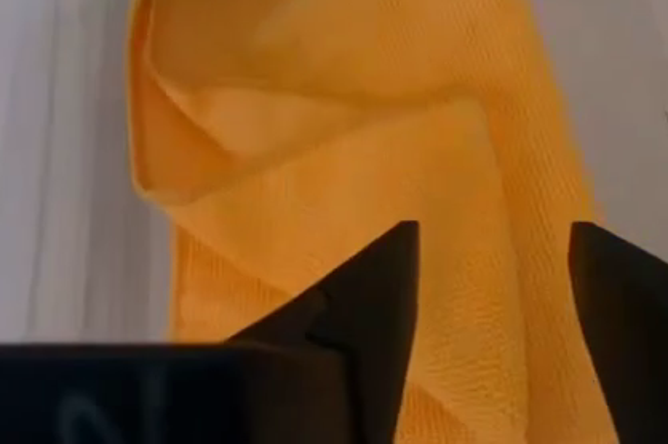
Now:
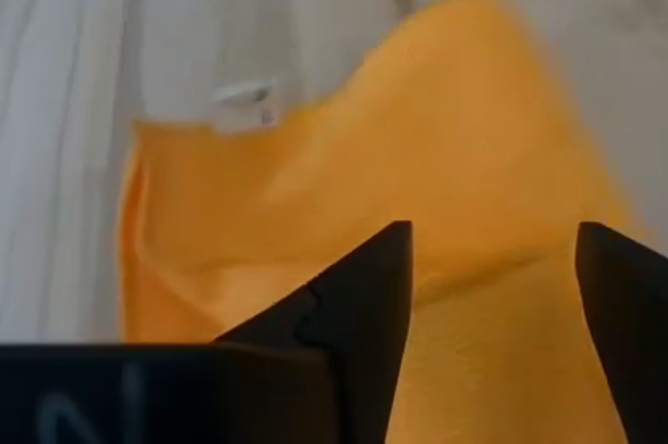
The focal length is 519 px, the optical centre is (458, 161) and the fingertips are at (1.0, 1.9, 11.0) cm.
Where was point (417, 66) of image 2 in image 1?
out of view
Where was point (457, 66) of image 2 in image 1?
out of view
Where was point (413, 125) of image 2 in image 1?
out of view
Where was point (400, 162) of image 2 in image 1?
[376, 19]
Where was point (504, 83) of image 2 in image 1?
out of view
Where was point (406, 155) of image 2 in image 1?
[382, 15]
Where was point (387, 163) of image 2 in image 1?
[365, 19]
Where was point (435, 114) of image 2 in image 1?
out of view
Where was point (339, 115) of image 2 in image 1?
out of view
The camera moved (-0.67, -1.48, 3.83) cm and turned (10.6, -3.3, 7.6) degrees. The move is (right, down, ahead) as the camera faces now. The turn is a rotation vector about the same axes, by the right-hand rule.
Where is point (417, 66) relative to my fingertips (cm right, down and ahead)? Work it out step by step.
Same point in image 1: out of view, so can't triangulate
Estimated depth ≈ 18.3 cm
Right of the camera = (x - centre x) · depth / focal length = (417 - 458) · 18.3 / 519 = -1.4 cm
Down from the camera = (y - centre y) · depth / focal length = (66 - 161) · 18.3 / 519 = -3.3 cm
From the fingertips = (right, down, depth) - fingertips = (-1.4, -3.3, 18.3) - (1.0, 1.9, 11.0) = (-2.4, -5.2, 7.3) cm
Is that point where the fingertips would close? no
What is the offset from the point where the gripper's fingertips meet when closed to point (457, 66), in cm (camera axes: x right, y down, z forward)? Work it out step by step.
Same point in image 1: out of view, so can't triangulate
Estimated depth ≈ 18.0 cm
Right of the camera = (x - centre x) · depth / focal length = (457 - 458) · 18.0 / 519 = 0.0 cm
Down from the camera = (y - centre y) · depth / focal length = (66 - 161) · 18.0 / 519 = -3.3 cm
From the fingertips = (right, down, depth) - fingertips = (0.0, -3.3, 18.0) - (1.0, 1.9, 11.0) = (-1.0, -5.2, 7.0) cm
Is that point where the fingertips would close? no
